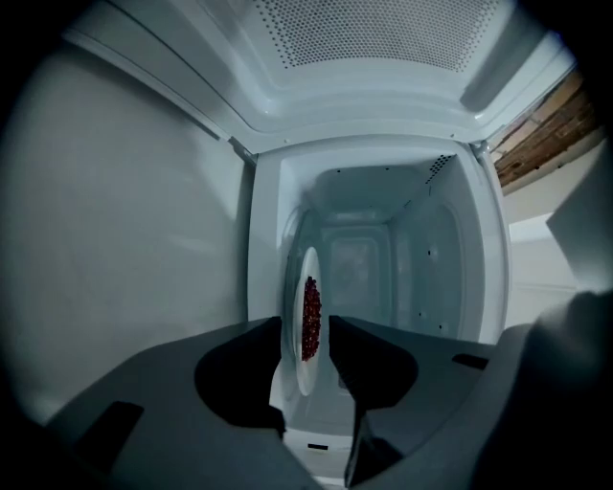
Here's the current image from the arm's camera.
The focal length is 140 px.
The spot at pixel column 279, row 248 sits 13 cm from the camera.
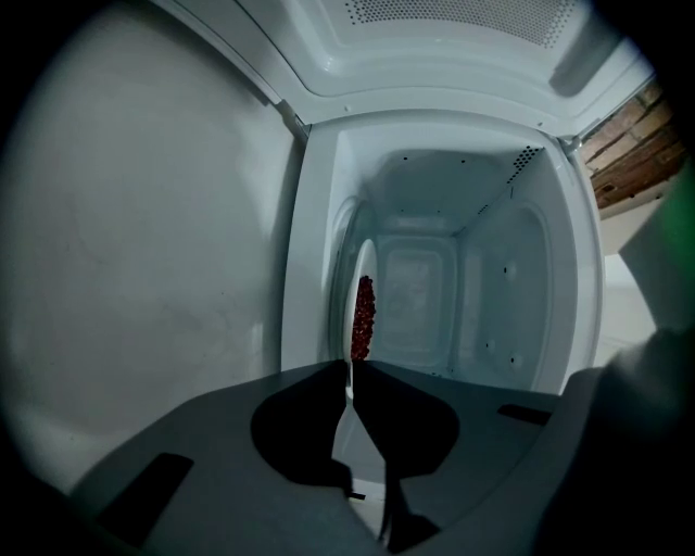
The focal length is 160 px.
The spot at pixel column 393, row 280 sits 35 cm from the camera.
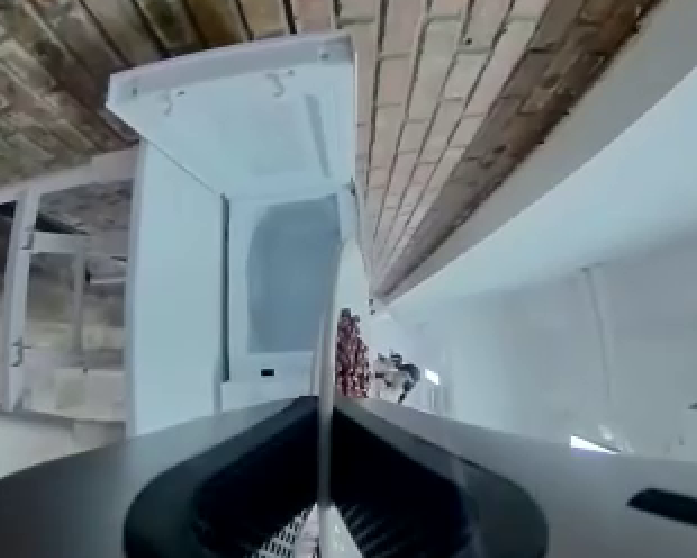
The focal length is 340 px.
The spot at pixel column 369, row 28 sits 38 cm from the camera.
